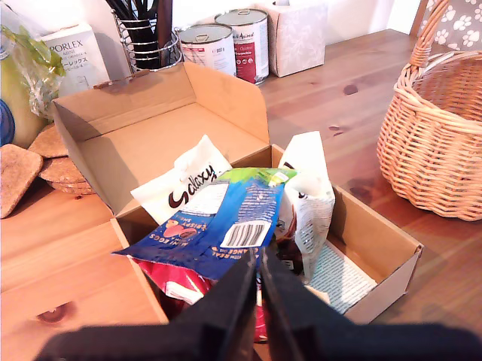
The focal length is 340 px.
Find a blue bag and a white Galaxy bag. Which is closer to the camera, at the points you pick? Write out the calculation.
Blue bag: pixel (219, 226), depth ≈ 26.4 cm
White Galaxy bag: pixel (184, 189), depth ≈ 35.0 cm
Comparison: 26.4 < 35.0
Answer: blue bag
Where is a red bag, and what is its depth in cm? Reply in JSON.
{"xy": [177, 282], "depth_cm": 22.4}
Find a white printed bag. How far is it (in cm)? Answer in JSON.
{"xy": [309, 198], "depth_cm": 29.6}
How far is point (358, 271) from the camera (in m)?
0.336
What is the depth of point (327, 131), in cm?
53.7
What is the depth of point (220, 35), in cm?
57.8
